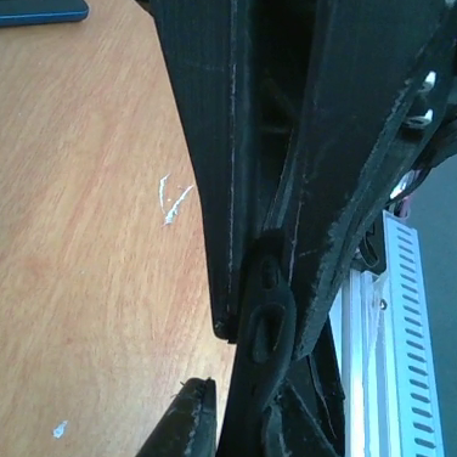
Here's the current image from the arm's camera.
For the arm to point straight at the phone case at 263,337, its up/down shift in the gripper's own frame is 1.4 cm up.
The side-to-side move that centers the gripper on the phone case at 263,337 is 0.5 cm right.
